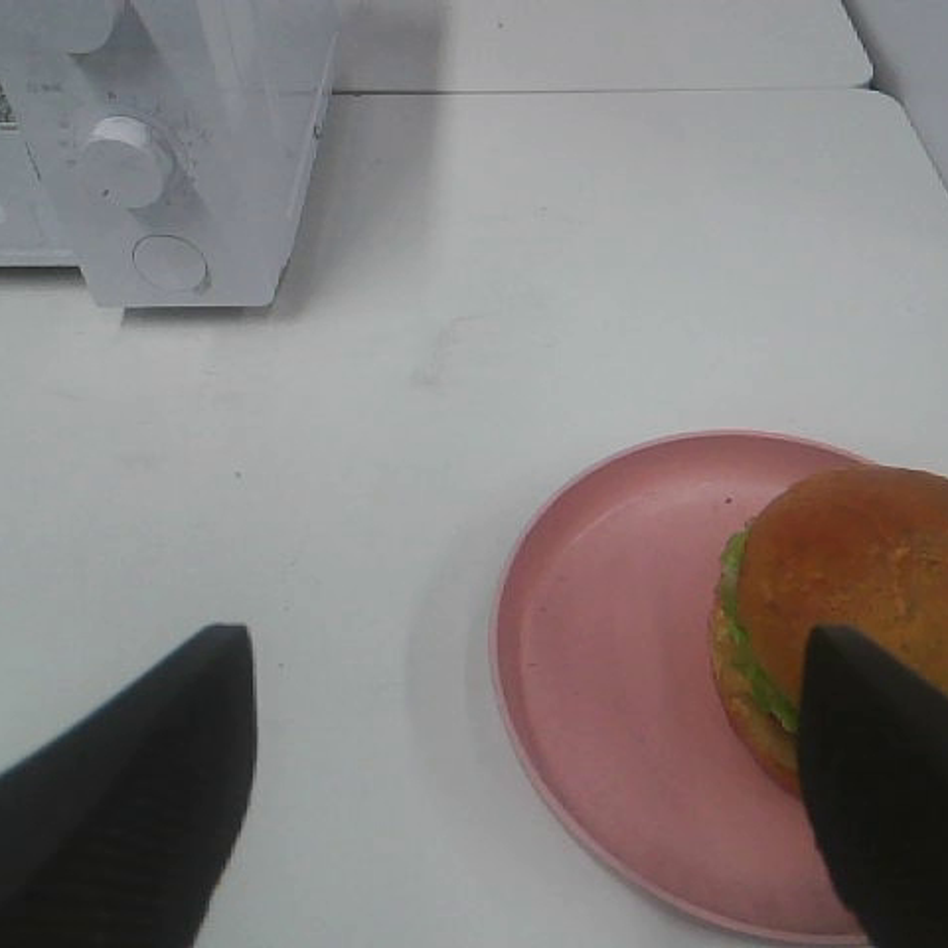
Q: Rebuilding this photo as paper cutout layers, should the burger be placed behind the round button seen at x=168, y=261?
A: No
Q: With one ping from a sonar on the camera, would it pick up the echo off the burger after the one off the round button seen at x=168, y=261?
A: No
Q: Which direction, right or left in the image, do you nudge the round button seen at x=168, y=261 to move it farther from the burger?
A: Left
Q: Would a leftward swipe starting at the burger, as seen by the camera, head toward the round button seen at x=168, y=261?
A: Yes
